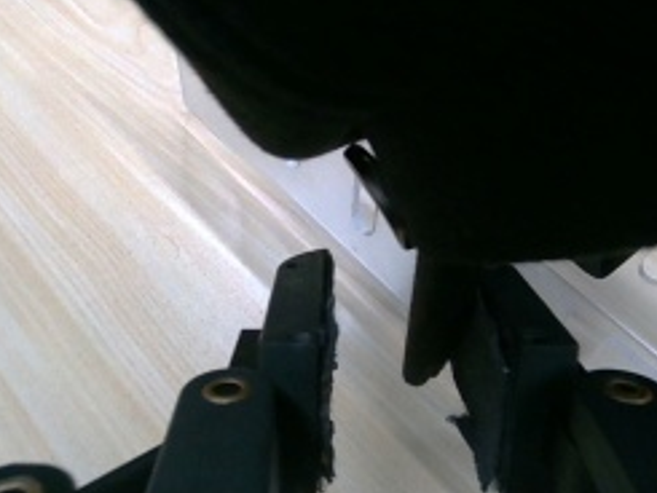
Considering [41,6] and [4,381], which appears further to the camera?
[41,6]

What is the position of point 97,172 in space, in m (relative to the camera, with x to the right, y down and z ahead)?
(-0.094, -0.030, 0.241)

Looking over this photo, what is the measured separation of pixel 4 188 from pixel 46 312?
6.2 cm

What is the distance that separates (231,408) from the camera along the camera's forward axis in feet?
0.23

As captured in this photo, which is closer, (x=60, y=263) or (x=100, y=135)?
(x=60, y=263)

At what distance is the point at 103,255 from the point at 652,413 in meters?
0.20

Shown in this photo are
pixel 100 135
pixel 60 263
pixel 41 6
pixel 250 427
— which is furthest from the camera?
pixel 41 6

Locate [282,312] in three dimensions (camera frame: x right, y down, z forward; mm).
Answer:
(-7, 10, 85)

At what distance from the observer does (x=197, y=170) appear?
247 millimetres

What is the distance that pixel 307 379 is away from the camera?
0.254 ft

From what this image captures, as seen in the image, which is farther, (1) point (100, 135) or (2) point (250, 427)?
(1) point (100, 135)

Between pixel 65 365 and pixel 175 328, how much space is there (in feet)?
0.12

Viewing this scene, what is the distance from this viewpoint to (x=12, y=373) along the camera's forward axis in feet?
0.62

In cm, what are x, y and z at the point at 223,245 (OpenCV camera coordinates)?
(-4.0, 0.0, 22.6)

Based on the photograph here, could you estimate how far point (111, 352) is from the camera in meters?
0.20

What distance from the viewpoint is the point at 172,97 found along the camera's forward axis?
27.1cm

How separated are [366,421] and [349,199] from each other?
7.8cm

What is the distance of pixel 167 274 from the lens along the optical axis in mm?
216

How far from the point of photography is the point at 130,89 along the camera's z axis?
0.27 m

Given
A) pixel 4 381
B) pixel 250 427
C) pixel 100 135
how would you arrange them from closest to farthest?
pixel 250 427 < pixel 4 381 < pixel 100 135

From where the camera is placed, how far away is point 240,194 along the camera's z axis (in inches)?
9.51
